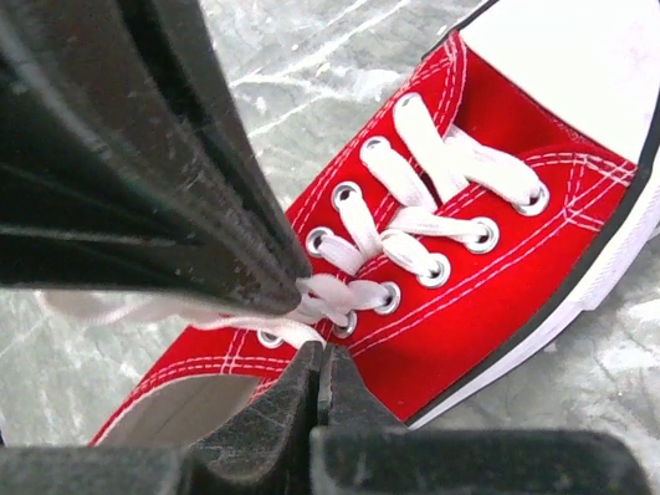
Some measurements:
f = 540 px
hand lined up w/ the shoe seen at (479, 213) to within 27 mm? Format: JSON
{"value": false}
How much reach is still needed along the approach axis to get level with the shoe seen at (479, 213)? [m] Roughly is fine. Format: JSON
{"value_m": 0.03}
